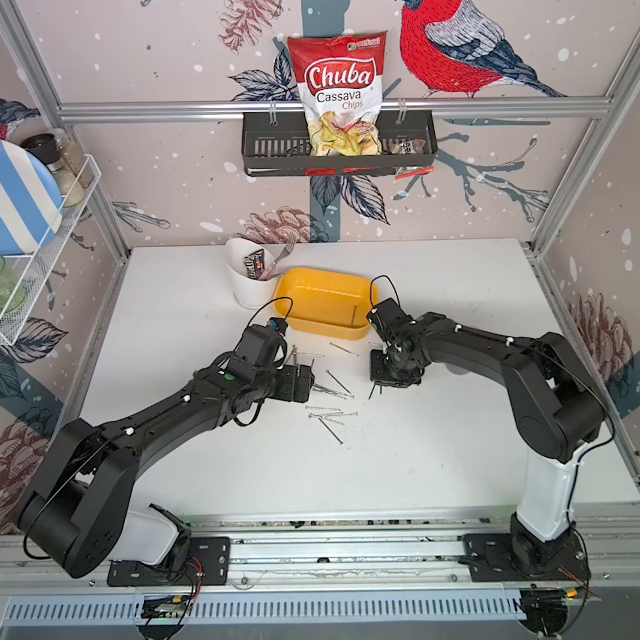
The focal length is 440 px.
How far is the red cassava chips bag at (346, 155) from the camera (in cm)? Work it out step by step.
Edges: (311, 155), (381, 155)
Physical size ≈ 14.6 cm
Size in pixels = 381 - 311 = 70 px
Depth = focal length × physical size / size in pixels = 440 × 14.6 / 70 = 91.8 cm
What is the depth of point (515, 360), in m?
0.531
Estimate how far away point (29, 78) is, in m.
0.869
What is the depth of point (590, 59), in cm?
90.2
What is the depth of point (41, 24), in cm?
82.2
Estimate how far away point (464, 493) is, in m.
0.834
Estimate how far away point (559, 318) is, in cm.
110.8
